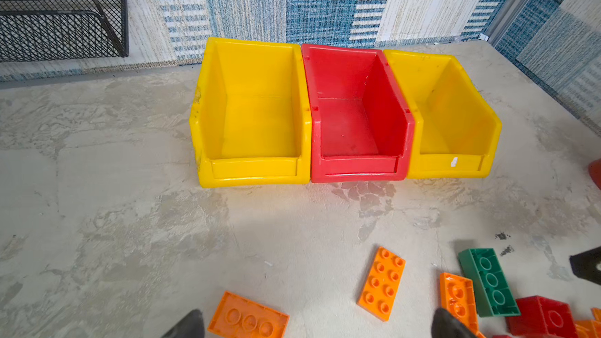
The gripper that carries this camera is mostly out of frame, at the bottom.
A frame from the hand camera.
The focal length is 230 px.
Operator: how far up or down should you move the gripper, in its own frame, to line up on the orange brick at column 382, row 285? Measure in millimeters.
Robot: Move 106 millimeters down.
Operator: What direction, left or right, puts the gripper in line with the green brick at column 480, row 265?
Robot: That's right.
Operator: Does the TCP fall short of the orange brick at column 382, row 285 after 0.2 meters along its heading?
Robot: Nope.
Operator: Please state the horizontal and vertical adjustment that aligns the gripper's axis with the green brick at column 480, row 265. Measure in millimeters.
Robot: It's 183 millimeters to the right and 100 millimeters down in the gripper's frame.
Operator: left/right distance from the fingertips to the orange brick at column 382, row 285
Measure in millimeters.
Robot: Around 69 millimeters to the right.
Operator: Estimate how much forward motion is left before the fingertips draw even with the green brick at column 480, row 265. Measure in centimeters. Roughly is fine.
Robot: 13 centimeters along the approach axis.
